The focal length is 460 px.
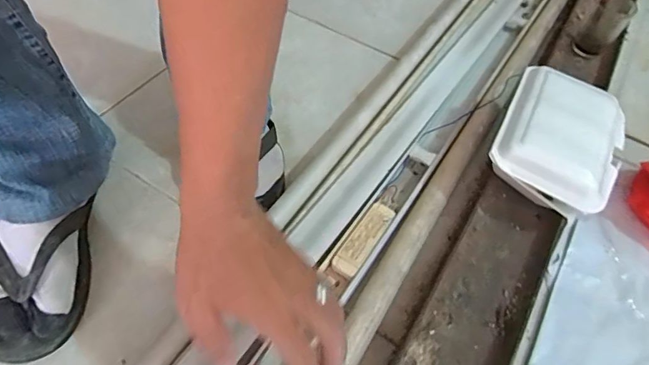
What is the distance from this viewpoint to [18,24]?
41.9 cm

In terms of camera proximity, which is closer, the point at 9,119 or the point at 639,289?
the point at 9,119

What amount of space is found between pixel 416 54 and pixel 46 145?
491 mm

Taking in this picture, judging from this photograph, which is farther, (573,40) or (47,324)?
(573,40)

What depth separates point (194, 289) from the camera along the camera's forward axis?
1.068 feet

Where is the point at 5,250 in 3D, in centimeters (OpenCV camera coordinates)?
(-31.4, 6.6, 48.3)

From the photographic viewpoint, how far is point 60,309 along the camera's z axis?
46.9 centimetres

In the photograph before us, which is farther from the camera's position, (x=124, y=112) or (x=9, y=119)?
(x=124, y=112)

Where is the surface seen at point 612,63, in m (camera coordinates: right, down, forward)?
(0.460, -0.189, 0.684)

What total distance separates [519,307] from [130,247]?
0.434 metres

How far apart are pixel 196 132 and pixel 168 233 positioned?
0.297 metres

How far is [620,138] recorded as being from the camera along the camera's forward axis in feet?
1.680

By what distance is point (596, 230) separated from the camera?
54.3 cm

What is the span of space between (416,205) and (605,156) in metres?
0.217

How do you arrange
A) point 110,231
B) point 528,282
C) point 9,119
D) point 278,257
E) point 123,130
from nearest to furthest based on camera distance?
1. point 278,257
2. point 9,119
3. point 528,282
4. point 110,231
5. point 123,130

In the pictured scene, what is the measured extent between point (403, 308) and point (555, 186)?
0.208 meters

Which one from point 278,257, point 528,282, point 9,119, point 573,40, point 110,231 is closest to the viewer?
point 278,257

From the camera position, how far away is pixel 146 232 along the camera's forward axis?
558mm

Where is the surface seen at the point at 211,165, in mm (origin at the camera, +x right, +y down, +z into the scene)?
(-71, -11, 298)

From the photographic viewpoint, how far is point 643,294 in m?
0.505

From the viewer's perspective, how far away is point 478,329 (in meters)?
0.461

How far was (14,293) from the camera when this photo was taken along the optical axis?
0.460 metres

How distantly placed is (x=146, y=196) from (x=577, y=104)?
531mm
